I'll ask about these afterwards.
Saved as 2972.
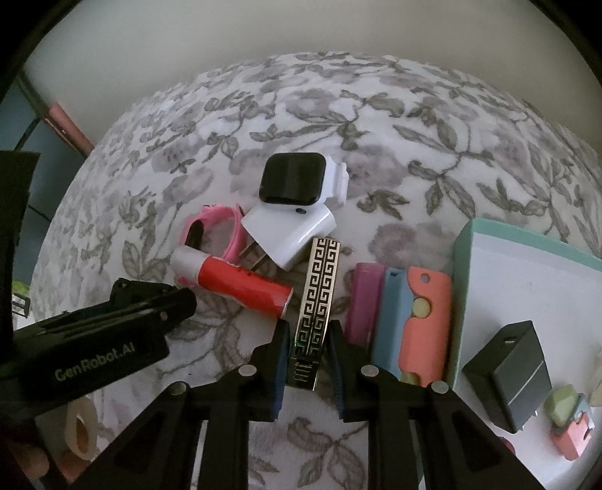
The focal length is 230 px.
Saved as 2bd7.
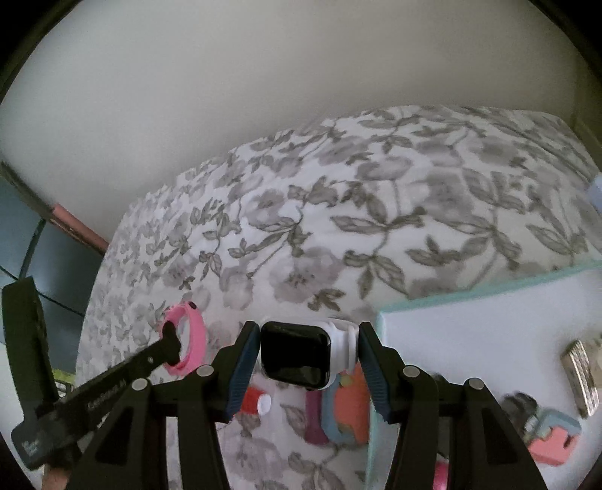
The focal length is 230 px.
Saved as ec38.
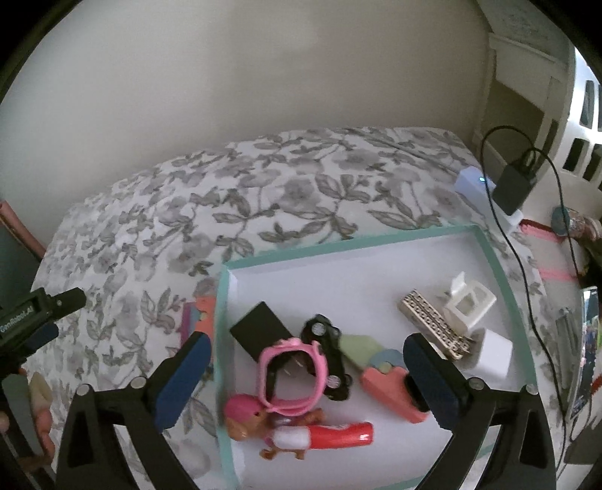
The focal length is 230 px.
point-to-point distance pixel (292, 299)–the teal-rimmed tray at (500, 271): 8.8 inches
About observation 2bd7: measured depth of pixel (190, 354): 6.0 inches
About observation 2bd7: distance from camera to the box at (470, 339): 5.4 inches
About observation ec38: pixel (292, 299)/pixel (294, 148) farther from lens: pixel (294, 148)
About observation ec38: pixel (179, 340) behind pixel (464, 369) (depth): 2.7 inches
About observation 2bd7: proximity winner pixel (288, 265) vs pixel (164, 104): pixel (288, 265)
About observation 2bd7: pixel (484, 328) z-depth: 5.3 inches
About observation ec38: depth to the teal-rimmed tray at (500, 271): 7.0 inches
